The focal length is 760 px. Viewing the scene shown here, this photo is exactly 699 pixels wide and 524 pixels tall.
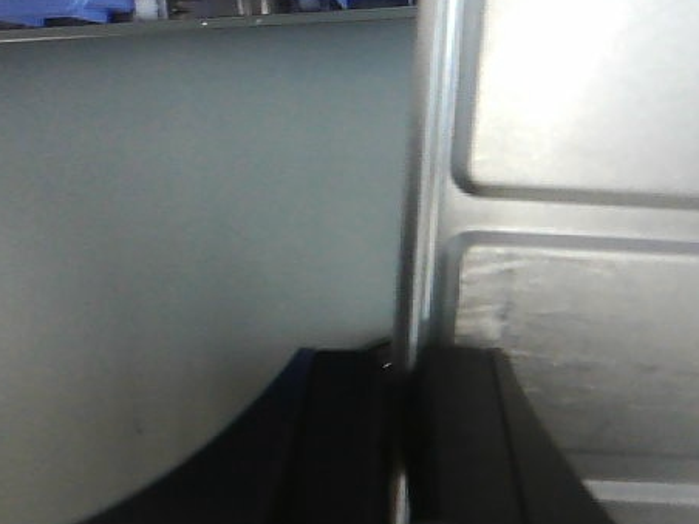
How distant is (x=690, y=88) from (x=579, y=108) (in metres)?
0.017

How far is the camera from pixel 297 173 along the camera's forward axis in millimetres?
930

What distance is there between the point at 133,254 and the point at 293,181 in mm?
212

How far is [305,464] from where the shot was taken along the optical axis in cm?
8.4

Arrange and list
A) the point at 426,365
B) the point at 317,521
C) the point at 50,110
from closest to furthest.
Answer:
the point at 317,521 → the point at 426,365 → the point at 50,110

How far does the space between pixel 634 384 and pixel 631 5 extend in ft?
0.194

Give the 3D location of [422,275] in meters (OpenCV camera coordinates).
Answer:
(0.011, 0.002, 0.118)

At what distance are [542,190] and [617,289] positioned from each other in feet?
0.066

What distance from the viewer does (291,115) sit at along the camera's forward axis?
3.025ft

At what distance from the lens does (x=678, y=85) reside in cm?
11.2

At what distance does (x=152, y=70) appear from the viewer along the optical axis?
0.923 metres

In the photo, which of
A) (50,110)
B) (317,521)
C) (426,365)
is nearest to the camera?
(317,521)

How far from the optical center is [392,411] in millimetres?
104

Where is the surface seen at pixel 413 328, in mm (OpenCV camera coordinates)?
(10, 10, 118)

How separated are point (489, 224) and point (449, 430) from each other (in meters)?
0.039

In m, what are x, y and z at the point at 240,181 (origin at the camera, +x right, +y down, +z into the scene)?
(-0.131, -0.097, 0.935)

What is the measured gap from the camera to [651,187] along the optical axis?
11.6 cm

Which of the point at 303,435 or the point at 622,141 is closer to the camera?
the point at 303,435

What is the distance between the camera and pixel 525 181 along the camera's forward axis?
0.116 meters

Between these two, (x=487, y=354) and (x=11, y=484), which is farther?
(x=11, y=484)

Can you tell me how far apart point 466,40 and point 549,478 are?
61 mm

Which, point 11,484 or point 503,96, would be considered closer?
point 503,96

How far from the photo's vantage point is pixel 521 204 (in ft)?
0.382
